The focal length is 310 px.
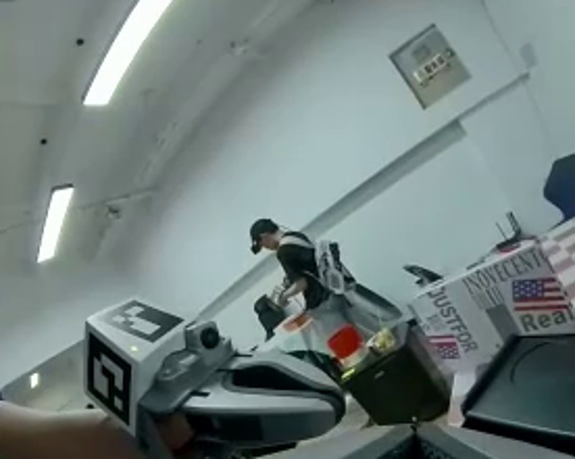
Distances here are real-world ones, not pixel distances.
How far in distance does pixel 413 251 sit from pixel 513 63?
1.84 metres

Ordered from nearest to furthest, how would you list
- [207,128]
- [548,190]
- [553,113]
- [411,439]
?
1. [411,439]
2. [548,190]
3. [553,113]
4. [207,128]

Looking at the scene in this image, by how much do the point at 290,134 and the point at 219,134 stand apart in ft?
2.91

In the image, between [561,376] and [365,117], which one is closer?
[561,376]

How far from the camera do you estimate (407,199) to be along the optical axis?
263.6 cm

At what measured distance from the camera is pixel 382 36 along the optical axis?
2473mm

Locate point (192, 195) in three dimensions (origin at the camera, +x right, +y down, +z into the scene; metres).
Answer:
(-1.123, -0.406, 3.962)

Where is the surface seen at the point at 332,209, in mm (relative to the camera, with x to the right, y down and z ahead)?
(416, -193, 3051)

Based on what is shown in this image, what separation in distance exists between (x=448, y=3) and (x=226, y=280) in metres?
3.68

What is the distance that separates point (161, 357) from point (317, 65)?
307.0 centimetres

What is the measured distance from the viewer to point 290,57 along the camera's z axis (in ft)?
9.72

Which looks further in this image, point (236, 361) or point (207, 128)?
point (207, 128)

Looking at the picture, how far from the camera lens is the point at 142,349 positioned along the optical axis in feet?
0.69

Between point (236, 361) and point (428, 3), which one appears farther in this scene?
point (428, 3)

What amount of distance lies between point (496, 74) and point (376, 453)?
9.275 ft

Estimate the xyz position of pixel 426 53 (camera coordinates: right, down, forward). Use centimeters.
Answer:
(102.3, -150.9, 230.4)

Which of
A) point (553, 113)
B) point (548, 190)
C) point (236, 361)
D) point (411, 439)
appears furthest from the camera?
point (553, 113)

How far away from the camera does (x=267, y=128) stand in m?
3.24

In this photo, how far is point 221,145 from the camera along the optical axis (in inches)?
140.86

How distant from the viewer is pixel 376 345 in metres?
1.66

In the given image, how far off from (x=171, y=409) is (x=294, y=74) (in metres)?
3.19

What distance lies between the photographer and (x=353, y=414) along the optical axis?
82.88 inches

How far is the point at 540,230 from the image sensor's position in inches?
79.58
